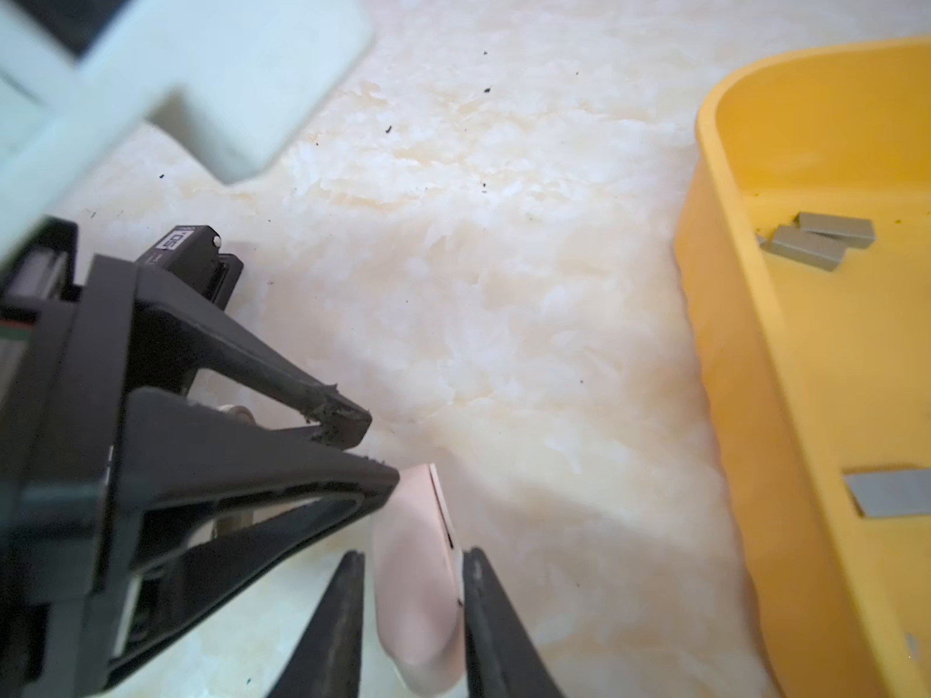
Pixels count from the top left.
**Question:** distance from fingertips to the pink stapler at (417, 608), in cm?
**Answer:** About 1.4 cm.

